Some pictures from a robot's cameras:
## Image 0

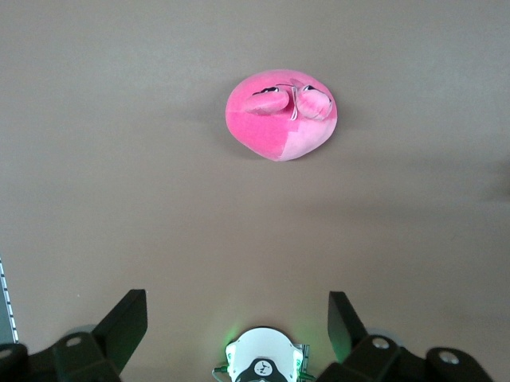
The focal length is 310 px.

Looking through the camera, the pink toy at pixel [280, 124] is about 17.7 in away.
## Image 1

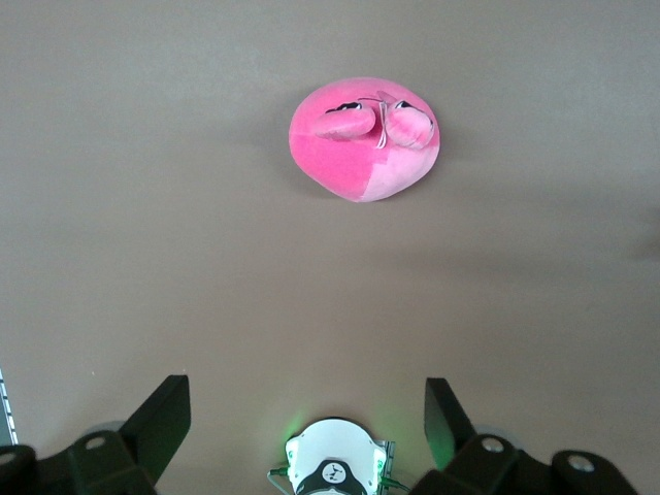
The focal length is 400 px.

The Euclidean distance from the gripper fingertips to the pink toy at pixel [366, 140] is 12.3 in.
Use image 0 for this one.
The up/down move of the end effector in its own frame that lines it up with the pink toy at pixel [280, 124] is 5.4 in up.
